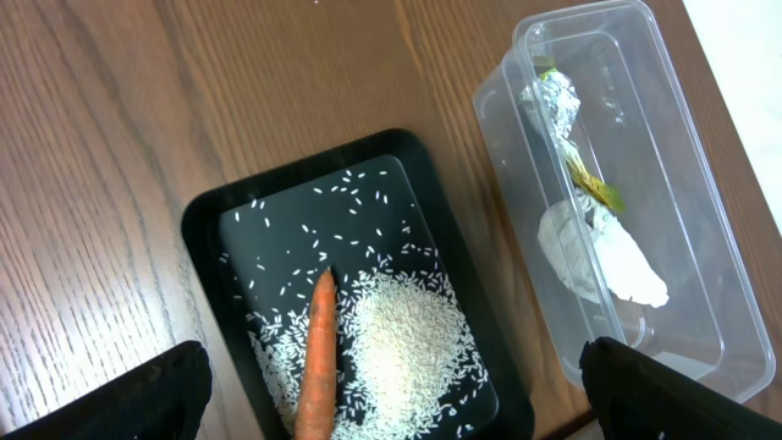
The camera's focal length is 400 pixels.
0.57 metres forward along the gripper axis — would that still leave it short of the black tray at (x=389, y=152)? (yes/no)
No
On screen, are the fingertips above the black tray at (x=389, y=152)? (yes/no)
No
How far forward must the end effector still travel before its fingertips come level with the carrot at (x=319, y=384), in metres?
0.134 metres
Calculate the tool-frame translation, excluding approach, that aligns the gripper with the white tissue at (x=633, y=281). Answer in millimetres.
Right: 210 millimetres, down: 127 millimetres
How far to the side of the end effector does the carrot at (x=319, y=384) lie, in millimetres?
Left: 53 millimetres
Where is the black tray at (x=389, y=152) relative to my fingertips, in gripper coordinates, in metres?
Left: 0.003 metres, down: 0.024 metres, forward: 0.255 metres
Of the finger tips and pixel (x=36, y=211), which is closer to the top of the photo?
Pixel (x=36, y=211)
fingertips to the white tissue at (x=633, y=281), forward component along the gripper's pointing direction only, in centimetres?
21.5 centimetres
